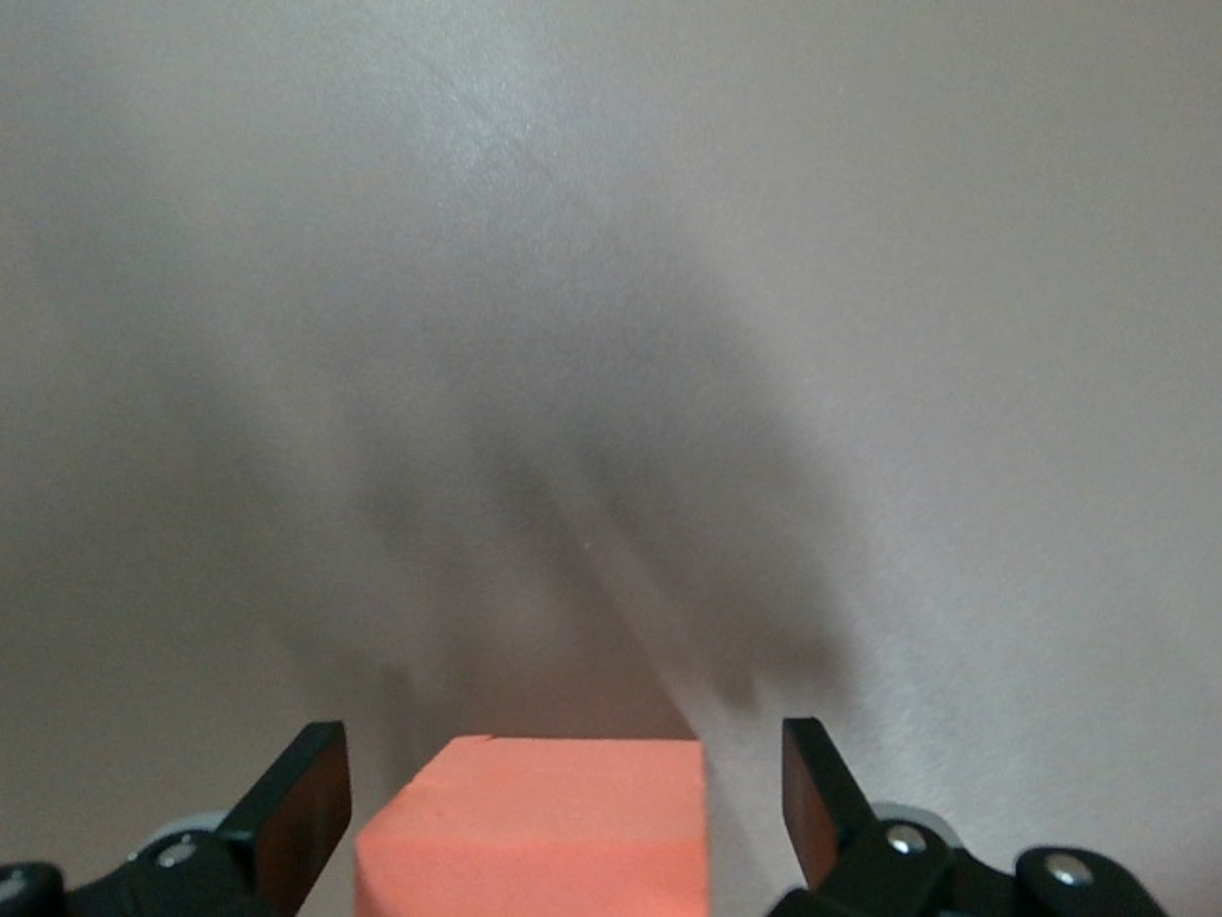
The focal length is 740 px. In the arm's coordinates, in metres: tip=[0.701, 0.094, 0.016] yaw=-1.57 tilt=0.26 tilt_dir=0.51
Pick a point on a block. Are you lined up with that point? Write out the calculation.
Block: pixel (510, 826)
Where the gripper would land: (581, 710)
Error right in the picture ≈ -0.005 m
Error up in the picture ≈ -0.011 m
Picture right, in the arm's axes = (cos(yaw), sin(yaw)) = (cos(-1.57), sin(-1.57)) = (0.001, -1.000)
Picture up, in the arm's axes = (-sin(yaw), cos(yaw)) = (1.000, 0.001)
Move = error right * picture right + error up * picture up = -0.005 * (0.001, -1.000) + (-0.011) * (1.000, 0.001) = (-0.011, 0.005) m
Goal = tip + move = (0.701, 0.094) + (-0.011, 0.005) = (0.690, 0.099) m
Length of the move = sqrt((-0.011)^2 + 0.005^2) = 0.012 m
Lined up (within 0.02 m)? 0.012 < 0.02, so yes
